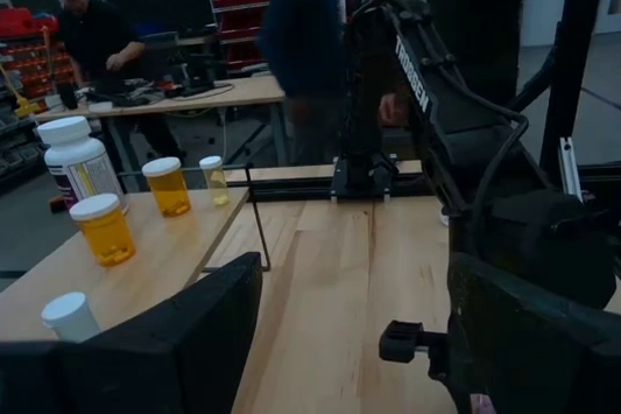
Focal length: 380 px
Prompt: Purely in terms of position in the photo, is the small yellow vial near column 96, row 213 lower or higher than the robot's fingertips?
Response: Higher

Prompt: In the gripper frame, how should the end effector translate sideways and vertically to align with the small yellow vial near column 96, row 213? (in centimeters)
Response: Left: 24.1 cm, down: 7.8 cm

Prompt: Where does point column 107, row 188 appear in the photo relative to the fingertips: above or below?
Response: Above

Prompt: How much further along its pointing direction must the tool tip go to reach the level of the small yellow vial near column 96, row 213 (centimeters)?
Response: Approximately 25.1 cm

